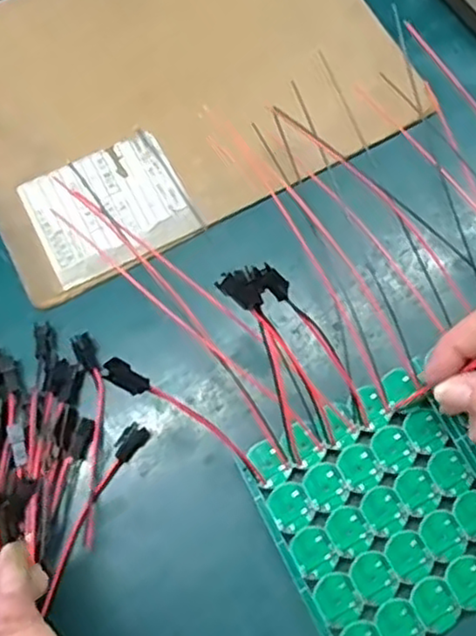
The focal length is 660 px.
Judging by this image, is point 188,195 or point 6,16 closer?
point 188,195

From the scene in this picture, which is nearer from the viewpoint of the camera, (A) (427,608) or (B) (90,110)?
(A) (427,608)

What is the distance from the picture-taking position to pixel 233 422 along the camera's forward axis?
335 millimetres

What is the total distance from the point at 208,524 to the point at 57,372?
10.5cm

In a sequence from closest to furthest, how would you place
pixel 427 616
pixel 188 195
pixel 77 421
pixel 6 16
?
1. pixel 427 616
2. pixel 77 421
3. pixel 188 195
4. pixel 6 16

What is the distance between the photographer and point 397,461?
31.4 centimetres

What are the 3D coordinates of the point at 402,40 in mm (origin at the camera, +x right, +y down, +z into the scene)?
(102, -173, 397)

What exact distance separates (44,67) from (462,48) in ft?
0.841

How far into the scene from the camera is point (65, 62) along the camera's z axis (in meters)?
0.401

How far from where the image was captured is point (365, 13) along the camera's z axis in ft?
1.335

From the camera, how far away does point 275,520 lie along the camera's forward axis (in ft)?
1.013

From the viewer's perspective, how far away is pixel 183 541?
0.320 m

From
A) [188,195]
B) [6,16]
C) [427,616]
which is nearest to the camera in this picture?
[427,616]

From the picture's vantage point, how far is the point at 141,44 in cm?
40.4

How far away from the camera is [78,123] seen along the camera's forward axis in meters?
0.388

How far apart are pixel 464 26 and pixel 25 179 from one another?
284 millimetres

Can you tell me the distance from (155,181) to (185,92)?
0.062m

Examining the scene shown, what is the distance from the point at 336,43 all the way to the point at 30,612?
0.339 m

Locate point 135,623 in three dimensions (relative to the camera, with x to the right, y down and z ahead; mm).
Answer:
(-44, 134, 307)

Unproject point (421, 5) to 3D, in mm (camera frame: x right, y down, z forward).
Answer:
(118, -201, 408)

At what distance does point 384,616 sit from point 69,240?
9.55 inches

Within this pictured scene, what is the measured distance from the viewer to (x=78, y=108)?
1.286ft

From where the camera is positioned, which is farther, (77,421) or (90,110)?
(90,110)
